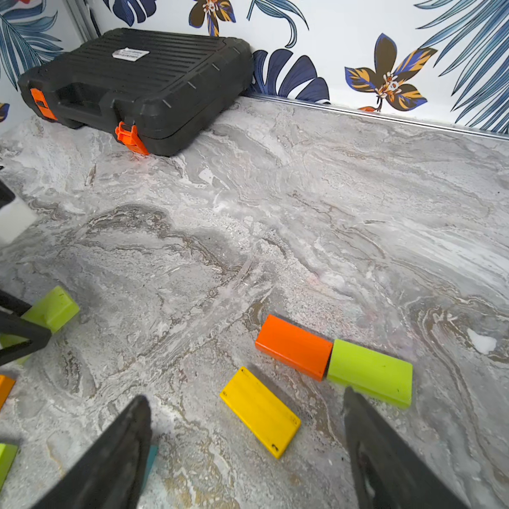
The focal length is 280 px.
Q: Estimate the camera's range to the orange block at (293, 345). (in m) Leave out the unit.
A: 0.241
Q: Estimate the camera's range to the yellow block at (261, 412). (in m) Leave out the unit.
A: 0.215
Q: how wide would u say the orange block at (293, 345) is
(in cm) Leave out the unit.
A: 3.1
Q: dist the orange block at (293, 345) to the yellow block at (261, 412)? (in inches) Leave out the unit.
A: 2.2
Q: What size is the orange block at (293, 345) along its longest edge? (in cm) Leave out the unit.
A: 6.1
